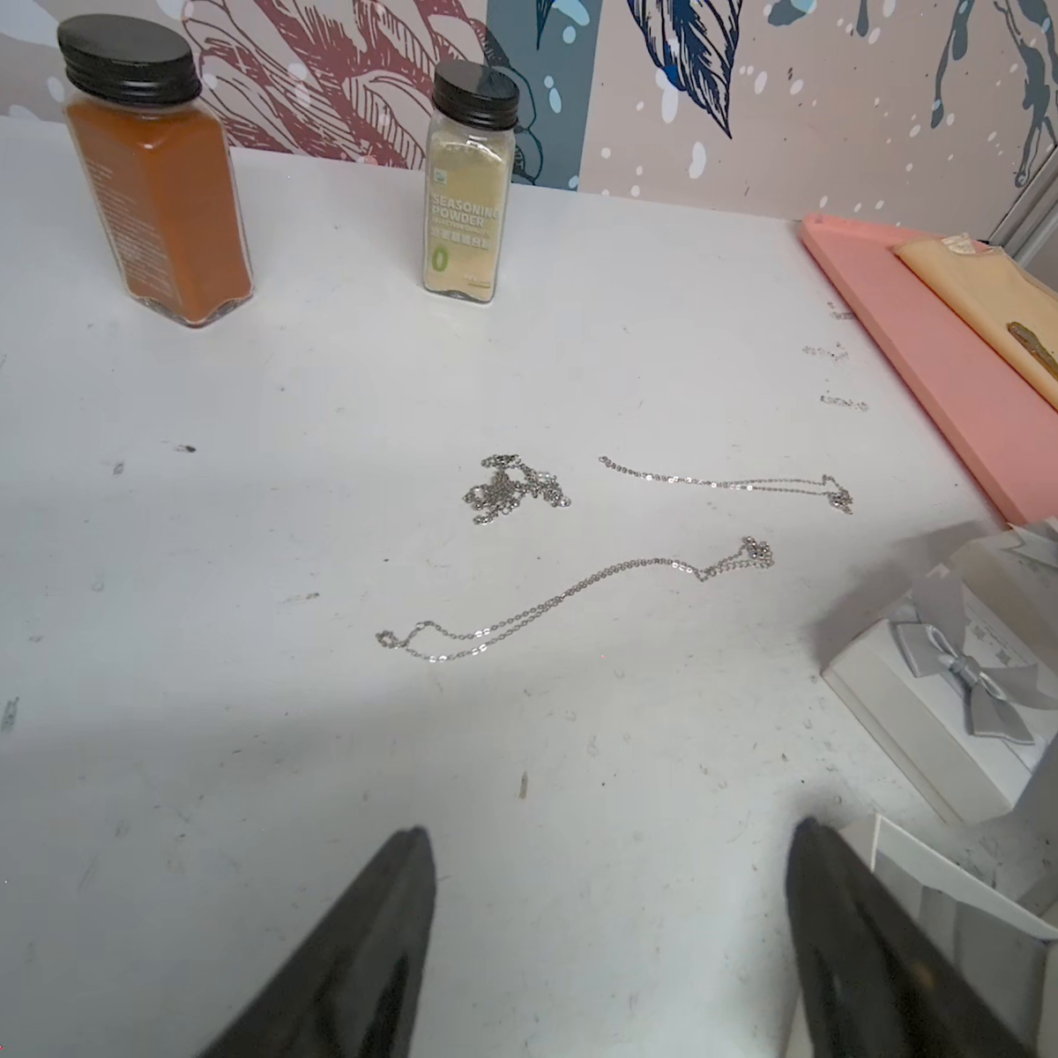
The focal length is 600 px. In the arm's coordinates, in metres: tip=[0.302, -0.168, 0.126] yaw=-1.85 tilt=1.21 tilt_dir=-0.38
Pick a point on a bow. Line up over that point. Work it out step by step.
Bow: at (933, 637)
Going straight down, the gripper lands at: (503, 960)
Offset right in the image ≈ 0.160 m
Offset up in the image ≈ 0.104 m
Image right, in the arm's axes = (cos(yaw), sin(yaw)) = (cos(-1.85), sin(-1.85)) = (-0.276, -0.961)
Image up, in the arm's axes = (-sin(yaw), cos(yaw)) = (0.961, -0.276)
Move = offset right × image right + offset up × image up = 0.160 × (-0.276, -0.961) + 0.104 × (0.961, -0.276) = (0.056, -0.182) m
Goal = tip + move = (0.302, -0.168) + (0.056, -0.182) = (0.358, -0.350) m
Length of the move = √(0.056² + (-0.182)²) = 0.190 m
Lined up before the move (within 0.02 m)? 0.190 ≥ 0.02, so no
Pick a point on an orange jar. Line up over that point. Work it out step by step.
Orange jar: at (151, 141)
Going straight down, the gripper lands at: (503, 960)
Offset right in the image ≈ -0.180 m
Offset up in the image ≈ 0.231 m
Image right, in the arm's axes = (cos(yaw), sin(yaw)) = (cos(-1.85), sin(-1.85)) = (-0.276, -0.961)
Image up, in the arm's axes = (-sin(yaw), cos(yaw)) = (0.961, -0.276)
Move = offset right × image right + offset up × image up = -0.180 × (-0.276, -0.961) + 0.231 × (0.961, -0.276) = (0.272, 0.109) m
Goal = tip + move = (0.302, -0.168) + (0.272, 0.109) = (0.574, -0.059) m
Length of the move = √(0.272² + 0.109²) = 0.293 m
Lined up before the move (within 0.02 m)? 0.293 ≥ 0.02, so no
